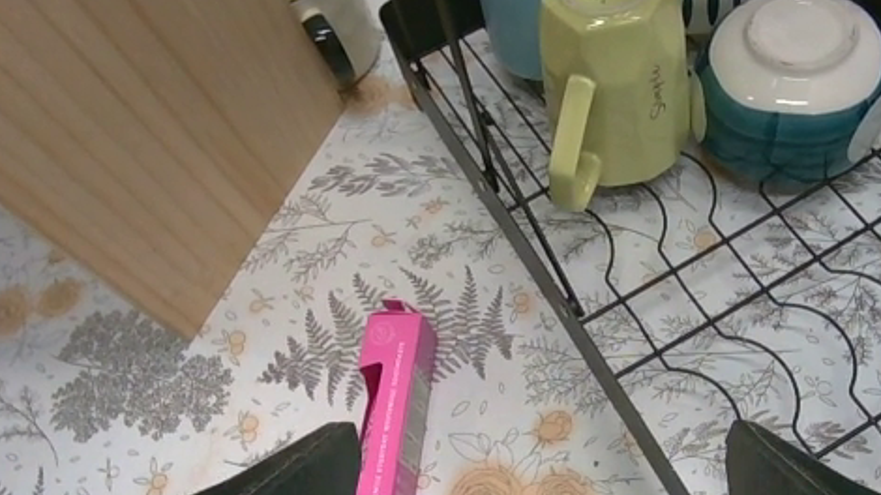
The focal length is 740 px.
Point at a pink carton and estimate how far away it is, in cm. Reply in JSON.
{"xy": [398, 353], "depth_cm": 39.9}
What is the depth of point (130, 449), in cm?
44.0
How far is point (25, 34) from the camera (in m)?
0.31
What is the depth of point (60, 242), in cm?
36.1
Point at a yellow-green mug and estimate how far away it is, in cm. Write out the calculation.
Pixel: (623, 96)
Opposite edges: (545, 80), (687, 72)
Size in the image = sqrt((687 - 545)^2 + (80 - 72)^2) = 142 px
Actual size ≈ 7.4 cm
Depth = focal length * actual size / size in the image = 740 * 7.4 / 142 = 38.6 cm
